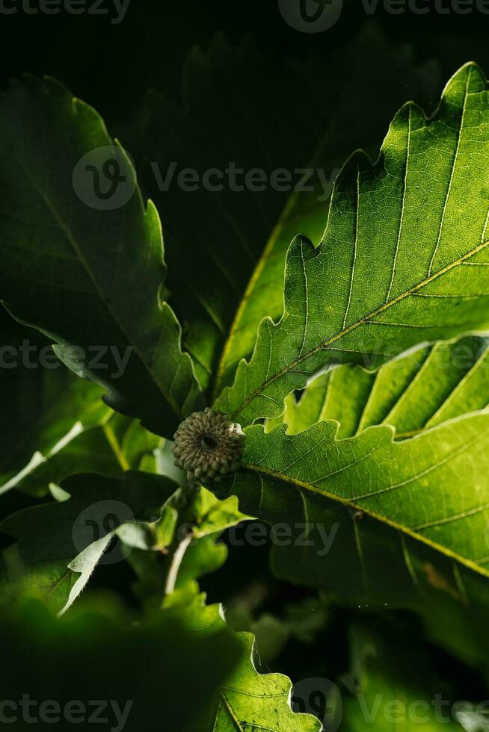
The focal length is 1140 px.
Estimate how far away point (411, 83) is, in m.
0.35
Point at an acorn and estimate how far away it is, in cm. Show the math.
Position in the image: (208, 446)
Edges: (187, 477), (229, 417)
Size in pixels = √((229 − 187)² + (477 − 417)²) = 73 px
Real size ≈ 1.8 cm
Depth = focal length × real size / size in pixels = 1140 × 1.8 / 73 = 28.1 cm
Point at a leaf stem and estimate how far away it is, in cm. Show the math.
Position in the image: (180, 537)
Edges: (167, 595), (192, 483)
Size in pixels = √((192 − 167)² + (595 − 483)²) = 115 px
Real size ≈ 3.1 cm
Depth = focal length × real size / size in pixels = 1140 × 3.1 / 115 = 30.7 cm
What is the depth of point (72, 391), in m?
0.34
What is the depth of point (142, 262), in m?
0.29
